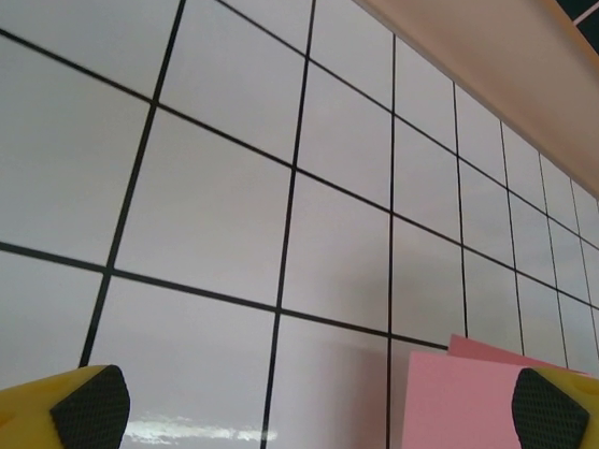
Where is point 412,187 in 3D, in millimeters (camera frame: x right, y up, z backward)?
(101, 33, -376)

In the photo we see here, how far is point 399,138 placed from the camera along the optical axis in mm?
383

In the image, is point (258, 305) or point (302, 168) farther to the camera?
point (302, 168)

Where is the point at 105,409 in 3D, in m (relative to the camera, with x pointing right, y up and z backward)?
(-0.040, -0.038, -0.088)

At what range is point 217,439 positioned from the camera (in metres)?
0.217

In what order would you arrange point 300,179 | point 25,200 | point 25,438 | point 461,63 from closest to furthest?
point 25,438, point 25,200, point 300,179, point 461,63

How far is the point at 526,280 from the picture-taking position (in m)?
0.464

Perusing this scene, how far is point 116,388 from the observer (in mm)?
92

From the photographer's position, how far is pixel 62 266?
197 mm

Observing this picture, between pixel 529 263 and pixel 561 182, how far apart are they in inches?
8.10

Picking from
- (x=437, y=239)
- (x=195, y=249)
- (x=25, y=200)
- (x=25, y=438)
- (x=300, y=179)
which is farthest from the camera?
(x=437, y=239)

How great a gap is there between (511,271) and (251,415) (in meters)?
0.338

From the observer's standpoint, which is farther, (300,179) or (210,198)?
(300,179)

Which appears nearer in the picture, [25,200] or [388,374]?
[25,200]

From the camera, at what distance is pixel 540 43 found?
1.512 feet

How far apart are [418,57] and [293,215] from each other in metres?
0.263

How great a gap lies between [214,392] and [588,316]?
0.540 metres

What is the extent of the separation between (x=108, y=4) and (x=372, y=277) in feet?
0.795

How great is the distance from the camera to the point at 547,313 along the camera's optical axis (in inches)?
18.70

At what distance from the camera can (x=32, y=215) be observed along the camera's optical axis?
195mm

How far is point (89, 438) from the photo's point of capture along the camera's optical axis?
0.270ft

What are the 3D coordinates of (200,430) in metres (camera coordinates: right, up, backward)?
(-0.050, -0.104, -0.213)

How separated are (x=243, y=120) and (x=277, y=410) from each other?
181mm
